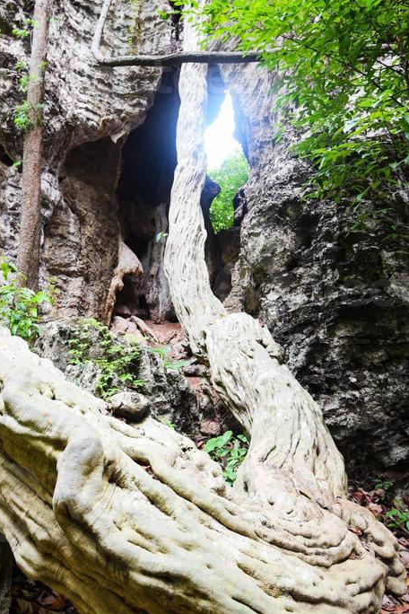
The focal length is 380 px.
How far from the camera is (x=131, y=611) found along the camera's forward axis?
1435 millimetres

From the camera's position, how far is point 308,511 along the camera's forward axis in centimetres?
210

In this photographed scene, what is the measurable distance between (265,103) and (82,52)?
4.13 meters

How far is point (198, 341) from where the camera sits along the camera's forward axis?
15.9ft

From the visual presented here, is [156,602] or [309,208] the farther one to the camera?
[309,208]

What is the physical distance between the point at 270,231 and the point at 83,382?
2694mm

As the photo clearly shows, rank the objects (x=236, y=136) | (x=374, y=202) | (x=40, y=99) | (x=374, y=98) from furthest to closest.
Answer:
(x=236, y=136)
(x=40, y=99)
(x=374, y=202)
(x=374, y=98)

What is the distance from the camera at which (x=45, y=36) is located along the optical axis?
5.69 m

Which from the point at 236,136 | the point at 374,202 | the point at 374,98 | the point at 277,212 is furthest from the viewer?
the point at 236,136

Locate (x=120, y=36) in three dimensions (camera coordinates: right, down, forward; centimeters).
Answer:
(-184, -585, 793)

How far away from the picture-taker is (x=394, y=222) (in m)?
3.15

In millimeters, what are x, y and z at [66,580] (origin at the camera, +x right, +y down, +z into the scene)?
(-561, 1103, 1486)

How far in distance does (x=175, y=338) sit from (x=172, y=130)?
6.11m

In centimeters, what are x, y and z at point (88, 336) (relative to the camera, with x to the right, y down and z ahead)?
(-135, 33, 421)

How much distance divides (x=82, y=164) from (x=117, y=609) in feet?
26.4

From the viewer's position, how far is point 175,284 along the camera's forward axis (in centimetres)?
547

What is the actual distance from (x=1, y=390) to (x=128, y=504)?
89 centimetres

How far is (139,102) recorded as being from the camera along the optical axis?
7885mm

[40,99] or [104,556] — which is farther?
[40,99]

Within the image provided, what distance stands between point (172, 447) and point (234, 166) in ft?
46.6

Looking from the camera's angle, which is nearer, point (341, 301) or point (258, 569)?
point (258, 569)

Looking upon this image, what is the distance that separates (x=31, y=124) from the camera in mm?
5413

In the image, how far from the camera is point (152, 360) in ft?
13.7
